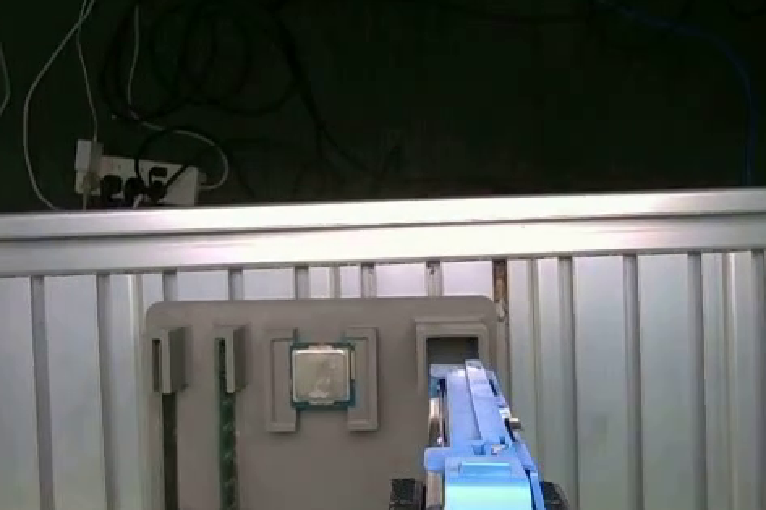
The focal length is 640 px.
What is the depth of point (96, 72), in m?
1.218
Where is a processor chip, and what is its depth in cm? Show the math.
Pixel: (323, 366)
Edges: (322, 345), (322, 405)
Span in pixels = 405 - 345 = 60 px
Real span: about 3.5 cm
Depth = focal length * real span / span in pixels = 640 * 3.5 / 60 = 37.3 cm
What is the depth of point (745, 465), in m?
0.395
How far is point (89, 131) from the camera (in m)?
1.218
